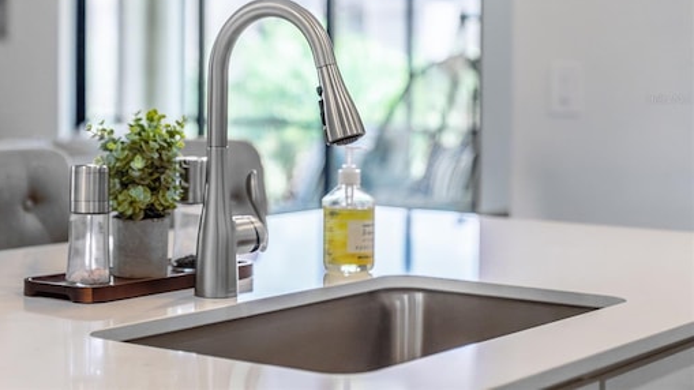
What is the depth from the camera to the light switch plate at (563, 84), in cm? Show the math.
Opposite edges: (565, 60), (565, 116)
Actual span parallel to the image plane ~ 14.5 cm
Apparent span = 116 - 60 = 56 px
Focal length ~ 1250 px
Distance from the camera = focal length * actual span / apparent span = 1250 * 14.5 / 56 = 323.7 cm
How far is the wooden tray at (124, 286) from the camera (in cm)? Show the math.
Opposite edges: (24, 292), (253, 276)
Actual span parallel to the image plane ~ 26.9 cm
Apparent span = sqrt((253 - 24)**2 + (292 - 276)**2) = 230 px
Distance from the camera = focal length * actual span / apparent span = 1250 * 26.9 / 230 = 146.2 cm
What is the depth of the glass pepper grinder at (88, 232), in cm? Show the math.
Opposite edges: (88, 164), (88, 285)
Actual span parallel to the image plane ~ 14.0 cm
Apparent span = 285 - 164 = 121 px
Distance from the camera = focal length * actual span / apparent span = 1250 * 14.0 / 121 = 144.6 cm
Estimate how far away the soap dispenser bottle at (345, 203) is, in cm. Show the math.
Opposite edges: (346, 146), (349, 277)
Actual span parallel to the image plane ~ 17.3 cm
Apparent span = sqrt((349 - 346)**2 + (277 - 146)**2) = 131 px
Distance from the camera = focal length * actual span / apparent span = 1250 * 17.3 / 131 = 165.1 cm
